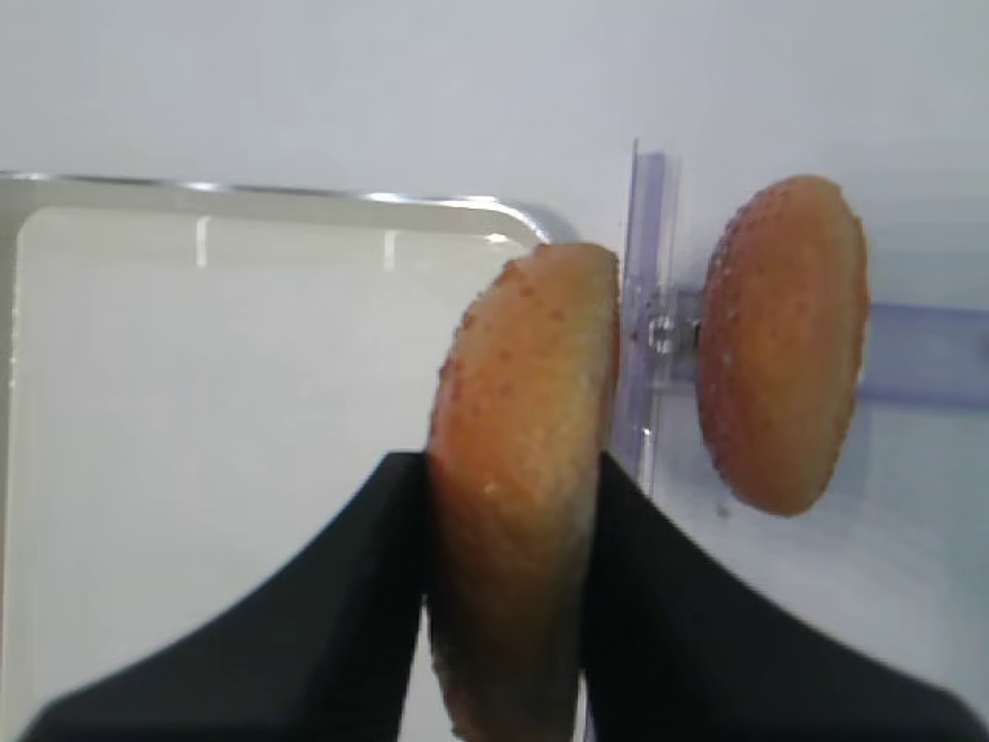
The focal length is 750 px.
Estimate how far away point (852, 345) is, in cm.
17.0
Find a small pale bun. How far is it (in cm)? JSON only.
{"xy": [784, 308], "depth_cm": 17.3}
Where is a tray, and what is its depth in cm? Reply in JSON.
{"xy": [224, 351], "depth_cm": 30.5}
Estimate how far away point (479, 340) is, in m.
0.108
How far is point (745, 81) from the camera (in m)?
0.260
